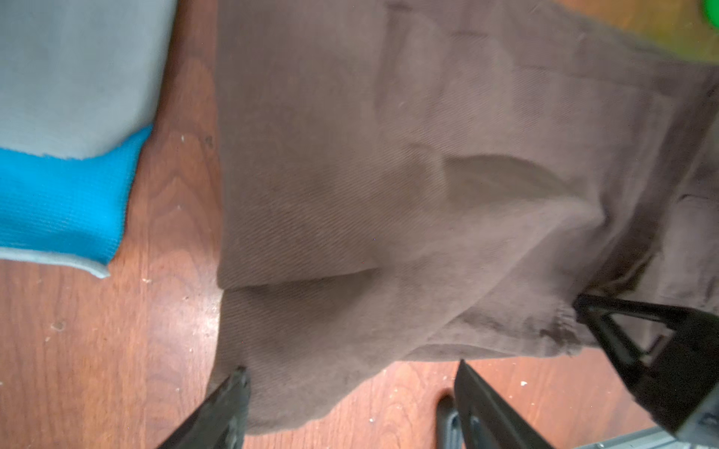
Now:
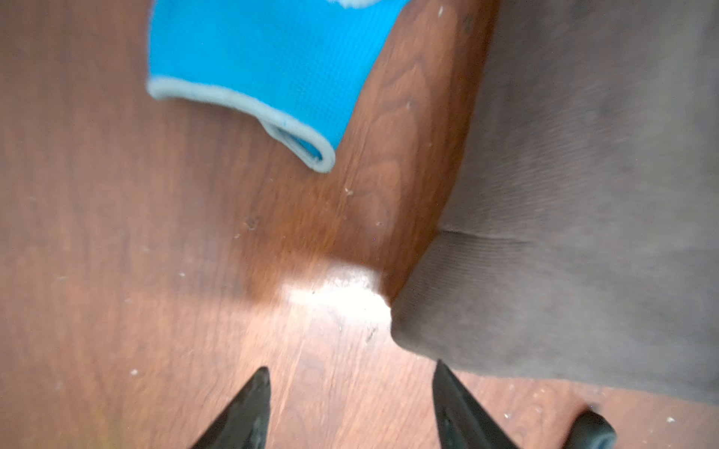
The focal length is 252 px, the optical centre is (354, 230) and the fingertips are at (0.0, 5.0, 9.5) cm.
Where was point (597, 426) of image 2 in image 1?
[449, 408]
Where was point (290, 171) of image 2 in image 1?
[84, 278]
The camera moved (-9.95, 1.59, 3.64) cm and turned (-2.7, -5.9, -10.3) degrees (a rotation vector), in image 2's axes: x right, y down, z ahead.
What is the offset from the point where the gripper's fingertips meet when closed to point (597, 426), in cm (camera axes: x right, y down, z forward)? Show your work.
Match in image 1: (449, 408)
Lens distortion: small
With the camera's turn undone = (449, 408) rotated by (2.7, 5.9, 10.3) degrees = (443, 413)
Disparity in x = 443 - 597 = -154 px
Pixels from centre = 443 - 354 = 89 px
Depth = (focal length * move right - pixels from centre * move ahead) / disparity = (252 * (-9.95) - 89 * 3.64) / (-154) = (-2507.4 - 323.96) / (-154) = -2831.36 / (-154) = 18.4 cm
Right of the camera ~ 17.9 cm
Down from the camera ~ 13.5 cm
Offset = (right, down, depth) - fingertips = (17.9, 13.5, 18.4) - (0.0, 5.0, 9.5) = (17.9, 8.5, 8.9) cm
Between the fingers? no
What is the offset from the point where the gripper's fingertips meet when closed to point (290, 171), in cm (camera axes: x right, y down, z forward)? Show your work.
Match in image 1: (84, 278)
Lens distortion: small
With the camera's turn undone = (84, 278) rotated by (2.7, 5.9, 10.3) degrees = (132, 220)
Disparity in x = 132 - 290 = -158 px
Pixels from centre = 132 - 354 = -222 px
Depth = (focal length * move right - pixels from centre * move ahead) / disparity = (252 * (-9.95) - (-222) * 3.64) / (-158) = (-2507.4 - (-808.08)) / (-158) = -1699.32 / (-158) = 10.8 cm
Right of the camera = (x - centre x) * depth / focal length = (290 - 354) * 10.8 / 252 = -2.7 cm
Down from the camera = (y - centre y) * depth / focal length = (171 - 230) * 10.8 / 252 = -2.5 cm
Offset = (right, down, depth) - fingertips = (-2.7, -2.5, 10.8) - (0.0, 5.0, 9.5) = (-2.7, -7.5, 1.3) cm
Between the fingers? no
